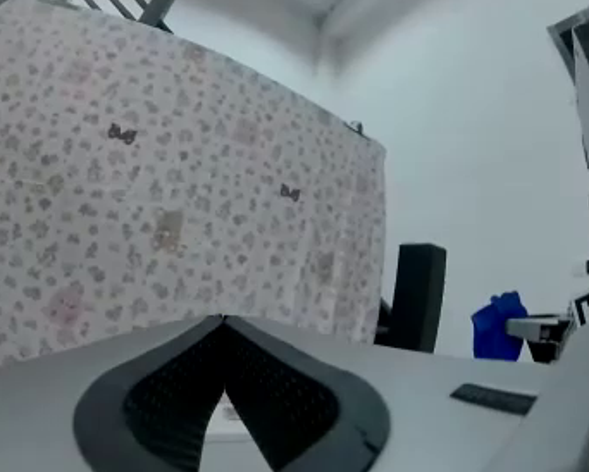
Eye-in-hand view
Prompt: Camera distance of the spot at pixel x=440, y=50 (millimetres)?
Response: 2060 mm

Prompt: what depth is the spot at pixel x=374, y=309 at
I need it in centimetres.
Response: 110.9 cm

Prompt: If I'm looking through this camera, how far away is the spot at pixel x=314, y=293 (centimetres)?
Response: 92.4 cm

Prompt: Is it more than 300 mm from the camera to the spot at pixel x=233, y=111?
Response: yes

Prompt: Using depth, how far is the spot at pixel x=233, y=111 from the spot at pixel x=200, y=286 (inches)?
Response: 22.7 in

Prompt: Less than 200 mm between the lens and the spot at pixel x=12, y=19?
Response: no

